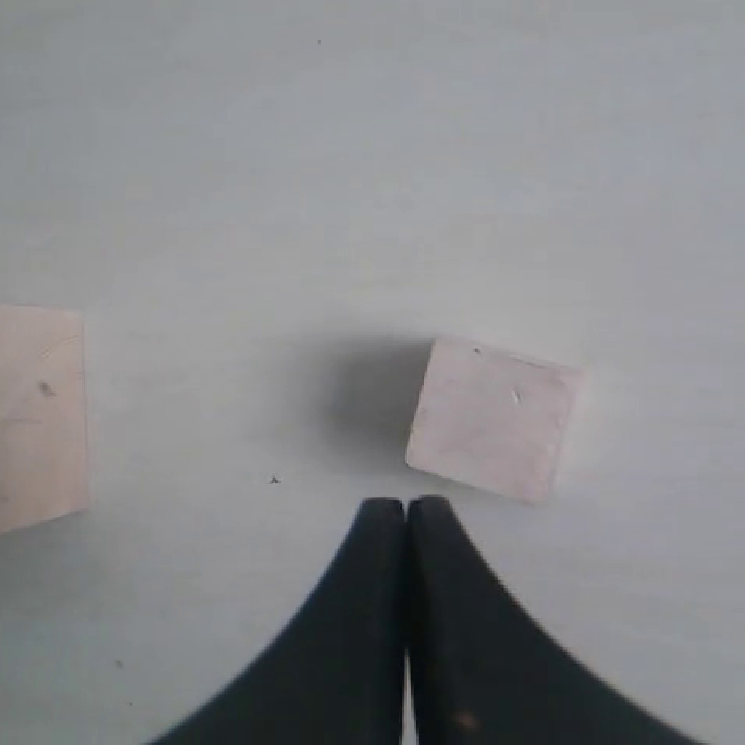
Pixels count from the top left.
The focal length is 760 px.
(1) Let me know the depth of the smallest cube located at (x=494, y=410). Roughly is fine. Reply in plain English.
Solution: The camera sees the smallest cube located at (x=494, y=410) at a depth of 21 cm.
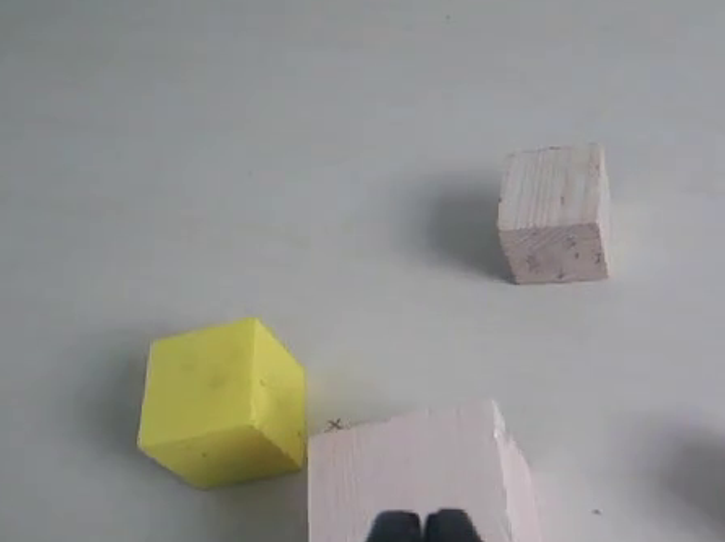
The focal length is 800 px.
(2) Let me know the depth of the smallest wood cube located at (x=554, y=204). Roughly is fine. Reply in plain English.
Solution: The camera sees the smallest wood cube located at (x=554, y=204) at a depth of 39 cm.
